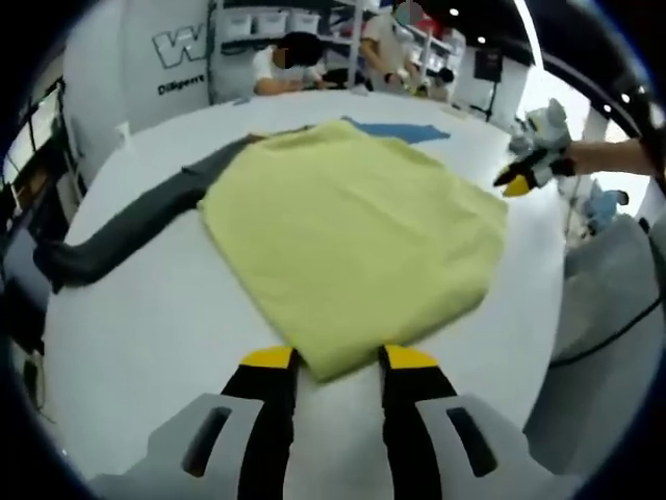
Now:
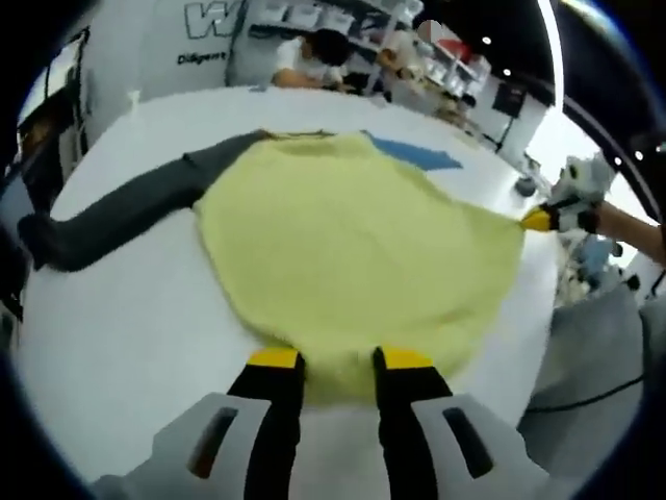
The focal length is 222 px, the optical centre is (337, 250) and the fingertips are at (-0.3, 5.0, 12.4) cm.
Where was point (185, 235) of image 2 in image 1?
[193, 232]
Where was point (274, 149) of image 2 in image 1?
[265, 147]
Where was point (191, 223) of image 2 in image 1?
[198, 220]
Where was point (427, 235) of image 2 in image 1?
[419, 197]
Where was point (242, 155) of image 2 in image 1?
[237, 157]
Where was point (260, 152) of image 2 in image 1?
[253, 152]
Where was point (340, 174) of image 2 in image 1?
[330, 157]
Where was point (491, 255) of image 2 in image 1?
[490, 213]
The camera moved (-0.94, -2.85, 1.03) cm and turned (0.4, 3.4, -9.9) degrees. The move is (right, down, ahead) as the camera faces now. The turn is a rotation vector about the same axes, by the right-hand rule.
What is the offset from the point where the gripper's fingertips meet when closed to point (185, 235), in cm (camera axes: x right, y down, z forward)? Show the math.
Match in image 1: (193, 232)
Lens distortion: too large to triangulate
Depth by eye ≈ 16.4 cm
Right of the camera ≈ -13.5 cm
Down from the camera ≈ -1.3 cm
From the fingertips = (right, down, depth) − fingertips = (-13.5, -1.3, 16.4) − (-0.3, 5.0, 12.4) = (-13.2, -6.3, 4.0) cm
Between the fingers? no
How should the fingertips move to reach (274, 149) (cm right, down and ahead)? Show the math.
Match in image 1: (265, 147)
Lens distortion: too large to triangulate
Depth by eye ≈ 28.2 cm
Right of the camera ≈ -9.0 cm
Down from the camera ≈ -14.2 cm
From the fingertips = (right, down, depth) − fingertips = (-9.0, -14.2, 28.2) − (-0.3, 5.0, 12.4) = (-8.7, -19.2, 15.8) cm
Between the fingers? no
